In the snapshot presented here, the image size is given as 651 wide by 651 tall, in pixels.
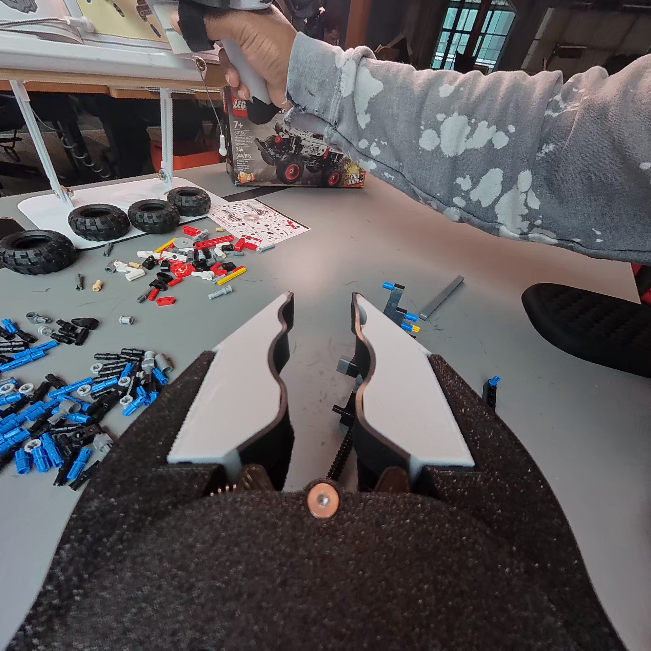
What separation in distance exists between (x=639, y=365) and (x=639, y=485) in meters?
0.141

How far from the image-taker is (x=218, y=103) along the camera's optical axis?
50.5 centimetres

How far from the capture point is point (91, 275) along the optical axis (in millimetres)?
281

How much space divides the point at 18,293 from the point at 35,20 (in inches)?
8.82

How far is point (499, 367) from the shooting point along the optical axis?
265 mm

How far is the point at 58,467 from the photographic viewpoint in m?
0.160

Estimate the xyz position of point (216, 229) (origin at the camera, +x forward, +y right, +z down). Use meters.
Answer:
(0.376, -0.151, -0.133)

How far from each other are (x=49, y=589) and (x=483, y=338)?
329 mm

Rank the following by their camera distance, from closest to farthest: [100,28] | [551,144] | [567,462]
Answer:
[567,462] → [551,144] → [100,28]

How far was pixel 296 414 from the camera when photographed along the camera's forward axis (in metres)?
0.204

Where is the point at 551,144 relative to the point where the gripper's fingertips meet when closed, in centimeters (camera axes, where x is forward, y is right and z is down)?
(7.5, 18.8, -13.7)

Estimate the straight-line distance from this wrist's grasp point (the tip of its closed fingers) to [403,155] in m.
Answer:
0.220

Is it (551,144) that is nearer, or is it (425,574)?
(425,574)

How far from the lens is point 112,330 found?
0.236 metres

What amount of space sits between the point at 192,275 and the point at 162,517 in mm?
290

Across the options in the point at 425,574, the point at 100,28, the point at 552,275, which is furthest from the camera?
the point at 552,275

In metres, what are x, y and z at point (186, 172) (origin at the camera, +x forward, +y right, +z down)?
(0.519, -0.263, -0.290)

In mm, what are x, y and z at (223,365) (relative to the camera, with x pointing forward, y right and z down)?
(90, -33, 13)

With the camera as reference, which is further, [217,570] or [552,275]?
[552,275]

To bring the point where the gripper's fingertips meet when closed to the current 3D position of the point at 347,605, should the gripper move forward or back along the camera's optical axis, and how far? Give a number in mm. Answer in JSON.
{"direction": "back", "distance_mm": 113}

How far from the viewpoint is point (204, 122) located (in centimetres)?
198.1

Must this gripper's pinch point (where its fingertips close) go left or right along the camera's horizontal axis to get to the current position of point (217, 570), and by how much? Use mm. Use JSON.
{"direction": "left", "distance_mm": 17}

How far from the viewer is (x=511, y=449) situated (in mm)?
65

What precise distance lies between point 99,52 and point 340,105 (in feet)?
0.751

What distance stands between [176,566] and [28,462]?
19.1cm

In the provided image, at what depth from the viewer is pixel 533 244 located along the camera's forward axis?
0.492m

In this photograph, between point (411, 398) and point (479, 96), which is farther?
point (479, 96)
